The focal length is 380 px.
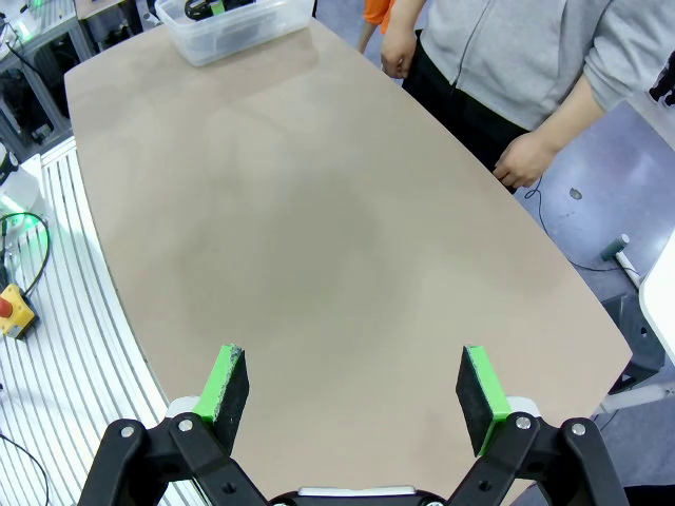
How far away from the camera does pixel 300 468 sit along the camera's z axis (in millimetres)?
399

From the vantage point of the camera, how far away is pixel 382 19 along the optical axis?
1.695 m

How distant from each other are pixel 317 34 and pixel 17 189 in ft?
2.501

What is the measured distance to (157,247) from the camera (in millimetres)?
507

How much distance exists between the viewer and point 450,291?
50.5 centimetres

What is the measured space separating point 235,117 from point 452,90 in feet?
1.393

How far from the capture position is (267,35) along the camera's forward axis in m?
0.709

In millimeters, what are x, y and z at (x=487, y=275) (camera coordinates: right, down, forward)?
(214, 20, 519)

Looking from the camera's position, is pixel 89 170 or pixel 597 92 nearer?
pixel 597 92

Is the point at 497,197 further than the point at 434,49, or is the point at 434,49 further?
the point at 434,49

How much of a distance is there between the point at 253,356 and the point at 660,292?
2.395 ft

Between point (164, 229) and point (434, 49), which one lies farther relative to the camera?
point (434, 49)

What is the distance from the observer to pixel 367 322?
48.0cm

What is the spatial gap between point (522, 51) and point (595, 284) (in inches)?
55.83

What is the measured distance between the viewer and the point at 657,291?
543 mm

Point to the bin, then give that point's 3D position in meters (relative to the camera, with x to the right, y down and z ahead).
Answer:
(234,23), at (-0.199, -0.460, 0.619)

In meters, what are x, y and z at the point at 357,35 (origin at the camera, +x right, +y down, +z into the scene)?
(0.126, -1.499, 2.221)

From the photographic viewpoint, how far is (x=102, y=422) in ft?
1.712
